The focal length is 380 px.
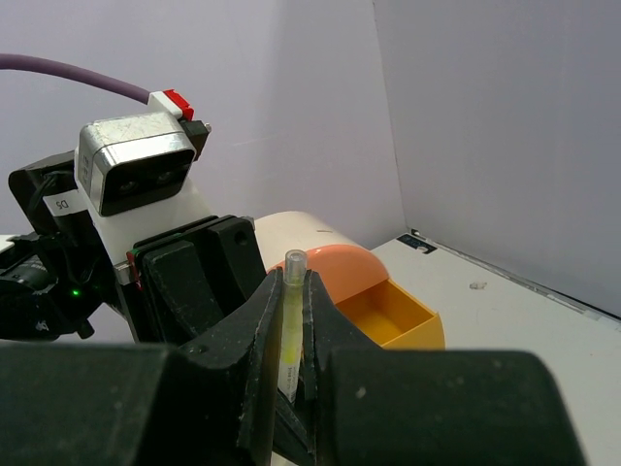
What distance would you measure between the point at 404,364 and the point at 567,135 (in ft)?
2.126

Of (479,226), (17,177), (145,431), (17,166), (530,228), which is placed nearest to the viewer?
(145,431)

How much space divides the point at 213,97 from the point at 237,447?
70.6cm

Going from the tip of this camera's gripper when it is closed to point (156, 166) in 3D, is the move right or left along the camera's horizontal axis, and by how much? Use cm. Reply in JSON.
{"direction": "left", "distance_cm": 5.8}

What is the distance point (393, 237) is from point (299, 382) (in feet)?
2.772

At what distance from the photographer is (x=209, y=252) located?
19.5 centimetres

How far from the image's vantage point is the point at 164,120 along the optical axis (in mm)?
163

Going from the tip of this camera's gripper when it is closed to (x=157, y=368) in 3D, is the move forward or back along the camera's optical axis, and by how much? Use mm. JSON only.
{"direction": "back", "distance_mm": 111}

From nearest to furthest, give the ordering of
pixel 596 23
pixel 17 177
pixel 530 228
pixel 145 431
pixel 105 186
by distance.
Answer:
pixel 145 431, pixel 105 186, pixel 17 177, pixel 596 23, pixel 530 228

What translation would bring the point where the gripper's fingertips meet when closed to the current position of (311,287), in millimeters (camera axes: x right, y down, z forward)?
(7, -1, -26)

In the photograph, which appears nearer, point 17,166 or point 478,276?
point 17,166

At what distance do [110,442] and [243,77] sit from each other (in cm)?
75.0

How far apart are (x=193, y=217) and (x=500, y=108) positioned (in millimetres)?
601

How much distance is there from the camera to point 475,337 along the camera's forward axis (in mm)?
579

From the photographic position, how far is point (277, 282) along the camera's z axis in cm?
13.1

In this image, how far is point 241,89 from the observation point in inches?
27.83

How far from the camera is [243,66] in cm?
69.5

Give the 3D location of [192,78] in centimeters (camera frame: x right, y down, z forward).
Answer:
(-20.8, -28.3, 66.5)

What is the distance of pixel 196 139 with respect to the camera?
0.173m

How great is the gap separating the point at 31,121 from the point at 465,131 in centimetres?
73.3

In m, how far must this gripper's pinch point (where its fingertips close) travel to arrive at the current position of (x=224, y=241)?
0.055

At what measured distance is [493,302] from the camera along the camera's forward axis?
0.634m

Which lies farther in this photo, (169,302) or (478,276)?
(478,276)

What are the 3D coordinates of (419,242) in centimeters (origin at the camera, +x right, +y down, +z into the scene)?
(24.5, 0.8, 85.5)

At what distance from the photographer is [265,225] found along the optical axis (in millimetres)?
512

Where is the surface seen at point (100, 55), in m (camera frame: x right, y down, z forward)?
(-0.334, -0.290, 0.597)
